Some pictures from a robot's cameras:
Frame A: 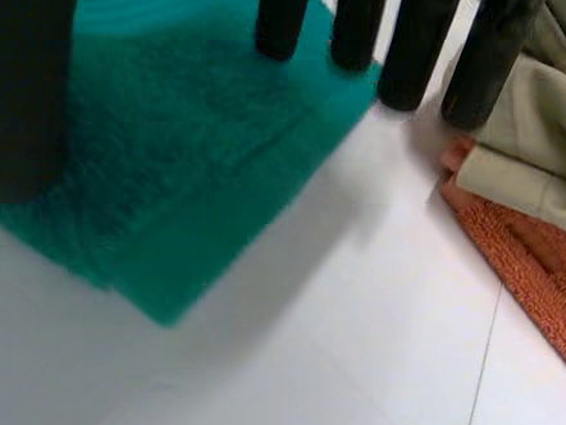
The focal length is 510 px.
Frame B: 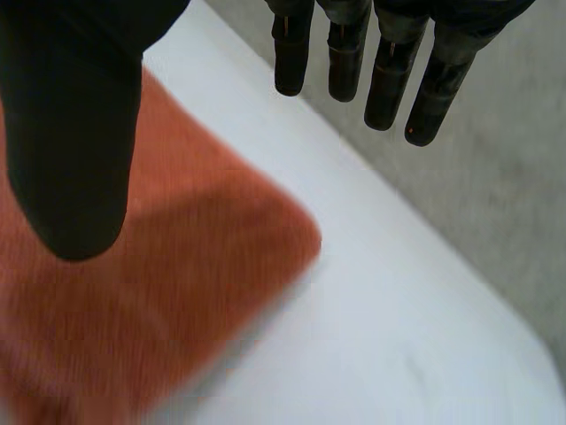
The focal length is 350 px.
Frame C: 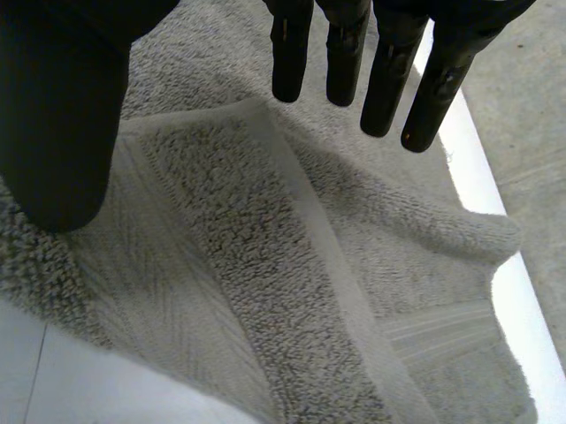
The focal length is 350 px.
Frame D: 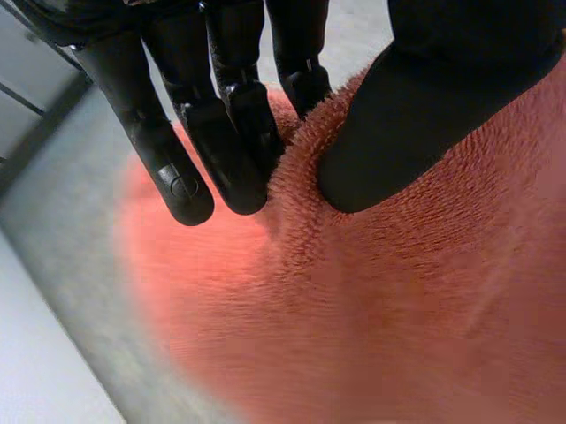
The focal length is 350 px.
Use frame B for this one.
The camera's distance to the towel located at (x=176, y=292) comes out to 19.7 cm.
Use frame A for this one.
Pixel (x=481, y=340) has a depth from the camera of 20.3 cm.
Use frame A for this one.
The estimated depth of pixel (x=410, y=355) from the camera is 17.5 cm.
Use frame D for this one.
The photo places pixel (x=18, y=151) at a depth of 116.7 cm.
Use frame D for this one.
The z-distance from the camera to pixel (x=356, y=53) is 79.4 cm.
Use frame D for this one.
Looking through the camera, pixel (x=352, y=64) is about 78.4 cm away.
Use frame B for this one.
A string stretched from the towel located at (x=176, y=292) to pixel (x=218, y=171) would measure 13.5 cm.
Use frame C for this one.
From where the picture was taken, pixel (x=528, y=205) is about 49.3 cm away.
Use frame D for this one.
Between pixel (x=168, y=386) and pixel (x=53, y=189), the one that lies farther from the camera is pixel (x=53, y=189).
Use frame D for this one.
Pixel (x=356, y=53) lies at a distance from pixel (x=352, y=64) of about 3.6 cm.
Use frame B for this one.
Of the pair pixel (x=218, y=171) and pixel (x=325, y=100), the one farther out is pixel (x=325, y=100).
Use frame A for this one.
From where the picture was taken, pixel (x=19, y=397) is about 10.3 cm away.
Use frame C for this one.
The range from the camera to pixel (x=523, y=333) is 36.5 cm.
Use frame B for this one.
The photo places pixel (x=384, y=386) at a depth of 25.1 cm.
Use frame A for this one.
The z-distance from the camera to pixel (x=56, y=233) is 12.3 cm.
